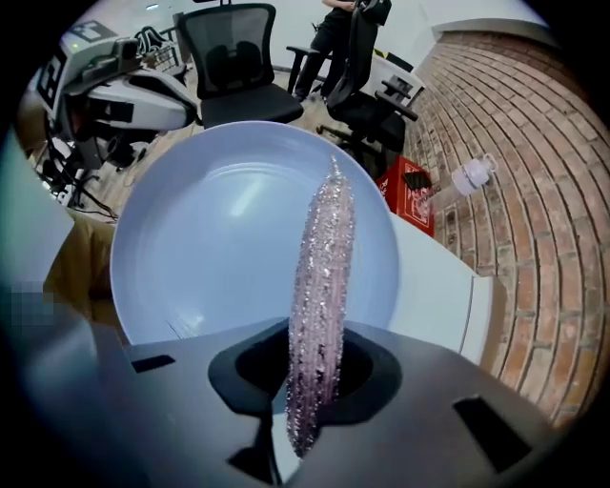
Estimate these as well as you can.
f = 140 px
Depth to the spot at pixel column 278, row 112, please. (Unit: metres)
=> 0.571 metres
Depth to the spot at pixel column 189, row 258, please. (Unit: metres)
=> 0.114 metres
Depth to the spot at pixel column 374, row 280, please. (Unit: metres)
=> 0.119 metres
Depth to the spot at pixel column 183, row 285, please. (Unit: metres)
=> 0.108 metres
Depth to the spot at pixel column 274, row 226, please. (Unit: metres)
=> 0.139 metres
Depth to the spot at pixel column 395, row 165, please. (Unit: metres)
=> 0.561 metres
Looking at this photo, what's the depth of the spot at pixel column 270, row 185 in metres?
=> 0.140 metres
